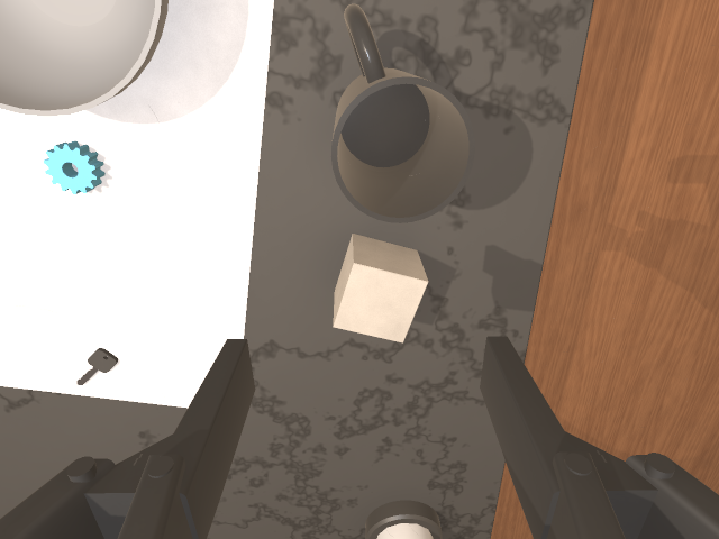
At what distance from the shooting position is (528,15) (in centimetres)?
28.8

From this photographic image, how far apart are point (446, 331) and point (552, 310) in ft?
3.509

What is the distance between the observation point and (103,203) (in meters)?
0.336

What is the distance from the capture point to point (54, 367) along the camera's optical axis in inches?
15.93

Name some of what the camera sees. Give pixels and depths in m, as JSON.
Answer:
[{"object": "mug", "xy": [398, 137], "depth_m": 0.317}, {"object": "key", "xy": [99, 363], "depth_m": 0.399}, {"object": "gear", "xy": [67, 173], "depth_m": 0.316}, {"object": "block", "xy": [379, 289], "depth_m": 0.313}]

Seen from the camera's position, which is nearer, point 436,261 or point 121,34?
point 121,34

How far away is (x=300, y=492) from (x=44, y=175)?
1.321 feet

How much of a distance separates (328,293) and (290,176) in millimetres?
106

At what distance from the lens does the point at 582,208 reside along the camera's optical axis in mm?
1189

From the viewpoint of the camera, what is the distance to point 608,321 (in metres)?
1.361

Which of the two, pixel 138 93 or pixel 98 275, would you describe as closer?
pixel 138 93

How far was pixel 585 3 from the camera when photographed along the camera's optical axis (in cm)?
28.6

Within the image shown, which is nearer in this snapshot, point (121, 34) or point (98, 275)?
point (121, 34)

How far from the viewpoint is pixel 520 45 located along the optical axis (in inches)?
11.63

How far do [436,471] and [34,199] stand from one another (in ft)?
1.516

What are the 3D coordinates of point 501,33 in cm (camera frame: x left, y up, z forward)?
(-9.6, 15.9, 29.2)

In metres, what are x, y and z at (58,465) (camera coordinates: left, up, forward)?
(0.321, -0.209, 0.463)

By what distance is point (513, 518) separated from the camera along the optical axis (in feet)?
5.876
